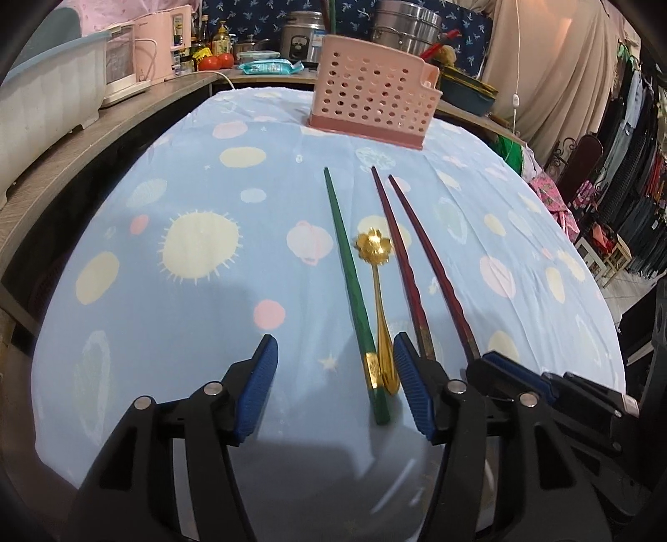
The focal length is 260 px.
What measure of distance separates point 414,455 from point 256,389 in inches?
3.63

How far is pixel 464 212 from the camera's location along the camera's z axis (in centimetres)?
25.9

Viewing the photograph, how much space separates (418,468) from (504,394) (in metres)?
0.06

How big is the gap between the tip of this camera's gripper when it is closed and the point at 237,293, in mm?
67

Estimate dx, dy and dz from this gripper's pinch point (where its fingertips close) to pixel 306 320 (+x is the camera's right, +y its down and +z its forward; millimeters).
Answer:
(-16, -5, 19)

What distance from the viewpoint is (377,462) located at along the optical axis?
10.2cm

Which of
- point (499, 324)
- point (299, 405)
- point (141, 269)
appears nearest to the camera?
point (299, 405)

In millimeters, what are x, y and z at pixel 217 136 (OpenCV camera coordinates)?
(-155, -179, 282)

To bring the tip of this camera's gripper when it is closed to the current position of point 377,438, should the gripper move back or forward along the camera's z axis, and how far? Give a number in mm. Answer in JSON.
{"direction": "back", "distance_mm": 20}

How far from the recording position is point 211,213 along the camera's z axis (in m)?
0.19

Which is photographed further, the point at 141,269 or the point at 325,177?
the point at 325,177

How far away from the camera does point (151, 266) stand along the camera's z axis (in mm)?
150

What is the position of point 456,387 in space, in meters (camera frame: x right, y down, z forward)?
(0.041, 0.039, 0.072)

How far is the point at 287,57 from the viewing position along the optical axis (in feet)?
2.38

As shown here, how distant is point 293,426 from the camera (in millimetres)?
109

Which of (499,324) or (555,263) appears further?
(555,263)

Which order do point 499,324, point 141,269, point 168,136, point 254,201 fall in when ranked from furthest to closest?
point 168,136 > point 254,201 > point 499,324 > point 141,269

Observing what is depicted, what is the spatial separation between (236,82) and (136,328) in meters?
0.76

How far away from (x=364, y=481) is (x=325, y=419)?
40mm

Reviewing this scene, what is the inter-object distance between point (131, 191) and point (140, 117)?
194mm

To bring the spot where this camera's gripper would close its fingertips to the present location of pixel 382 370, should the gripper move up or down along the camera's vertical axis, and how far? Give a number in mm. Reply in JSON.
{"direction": "down", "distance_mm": 21}

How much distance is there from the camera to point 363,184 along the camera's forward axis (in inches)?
9.97

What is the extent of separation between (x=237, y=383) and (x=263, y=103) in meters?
0.48

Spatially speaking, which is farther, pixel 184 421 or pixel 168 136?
pixel 168 136

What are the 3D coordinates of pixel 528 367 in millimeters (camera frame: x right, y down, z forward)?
(152, 76, 147)

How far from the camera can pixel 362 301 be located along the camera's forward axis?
163 millimetres

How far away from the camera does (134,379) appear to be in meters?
0.10
